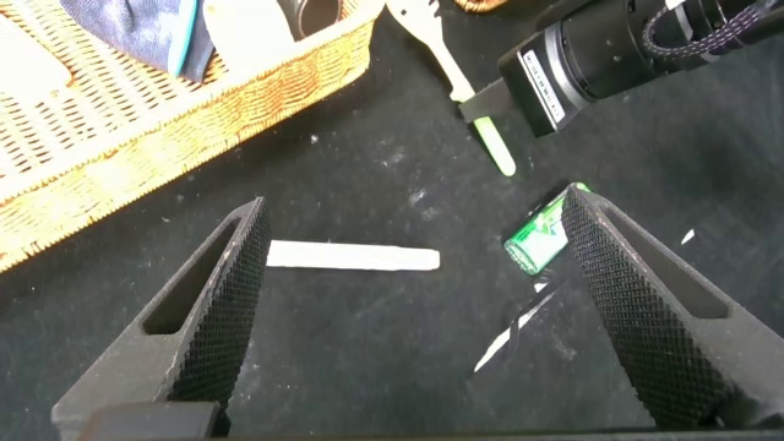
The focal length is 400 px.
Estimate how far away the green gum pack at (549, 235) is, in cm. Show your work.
Actual size ≈ 3.1 cm
Edges: (533, 218), (562, 249)
Size in pixels = √((562 - 533)² + (249 - 218)²) = 42 px
Depth = focal length × actual size / size in pixels = 400 × 3.1 / 42 = 29.5 cm
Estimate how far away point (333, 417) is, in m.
0.243
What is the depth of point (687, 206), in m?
0.344
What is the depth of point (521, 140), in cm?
33.4
